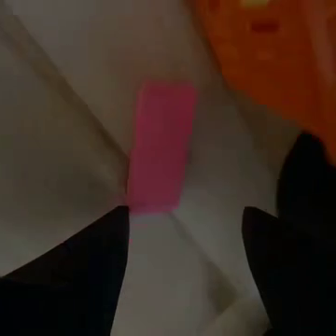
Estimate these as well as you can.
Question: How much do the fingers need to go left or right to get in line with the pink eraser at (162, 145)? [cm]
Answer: I'd say 1.1cm to the left.

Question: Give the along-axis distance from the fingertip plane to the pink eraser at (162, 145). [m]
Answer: It's 0.015m.

